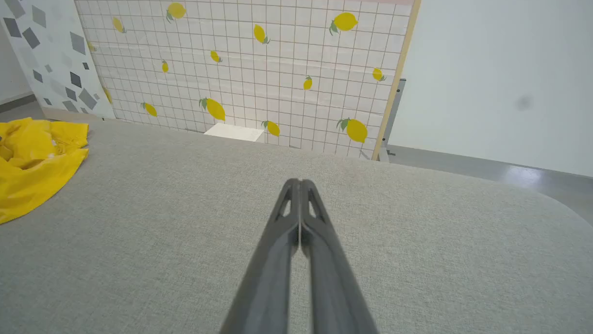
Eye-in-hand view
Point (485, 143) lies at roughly 39 in from the camera.
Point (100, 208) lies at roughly 11 in from the camera.
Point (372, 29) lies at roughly 28 in from the camera.
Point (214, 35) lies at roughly 33 in from the camera.
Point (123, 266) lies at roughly 9 in from the camera.
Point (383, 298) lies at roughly 9 in from the camera.
